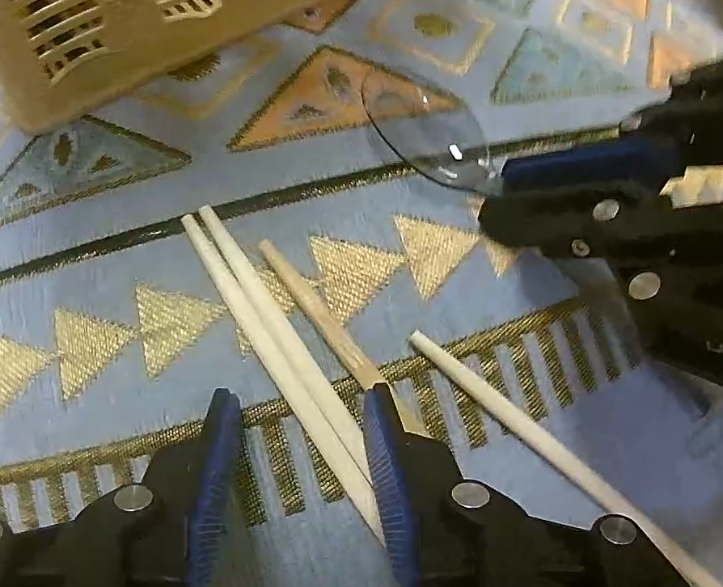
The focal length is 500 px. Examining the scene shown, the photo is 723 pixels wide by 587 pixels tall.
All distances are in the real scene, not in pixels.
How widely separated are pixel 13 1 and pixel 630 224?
6.82 inches

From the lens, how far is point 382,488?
101 millimetres

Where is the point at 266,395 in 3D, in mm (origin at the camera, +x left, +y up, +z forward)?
(25, -28, 131)

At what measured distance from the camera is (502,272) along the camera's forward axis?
6.08 inches

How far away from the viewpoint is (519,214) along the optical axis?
0.465ft

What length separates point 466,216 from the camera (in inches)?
6.27

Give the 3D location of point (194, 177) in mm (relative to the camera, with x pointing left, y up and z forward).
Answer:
(53, 37, 149)

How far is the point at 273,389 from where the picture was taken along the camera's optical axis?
0.431 feet

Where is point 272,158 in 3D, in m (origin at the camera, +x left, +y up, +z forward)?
(0.028, 0.044, 0.156)

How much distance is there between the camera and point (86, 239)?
13.6 centimetres

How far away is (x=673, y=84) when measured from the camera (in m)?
0.124

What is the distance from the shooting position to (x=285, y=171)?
0.507 ft

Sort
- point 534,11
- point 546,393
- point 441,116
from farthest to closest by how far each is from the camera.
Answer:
1. point 534,11
2. point 441,116
3. point 546,393

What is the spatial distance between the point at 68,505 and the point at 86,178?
0.340ft

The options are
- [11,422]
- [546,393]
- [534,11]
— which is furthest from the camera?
[534,11]

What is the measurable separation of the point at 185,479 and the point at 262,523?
0.043 m

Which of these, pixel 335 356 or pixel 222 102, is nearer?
pixel 335 356

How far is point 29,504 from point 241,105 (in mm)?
146

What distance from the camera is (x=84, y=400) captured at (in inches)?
4.78

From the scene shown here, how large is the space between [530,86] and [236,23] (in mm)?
121

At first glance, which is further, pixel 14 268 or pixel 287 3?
pixel 287 3
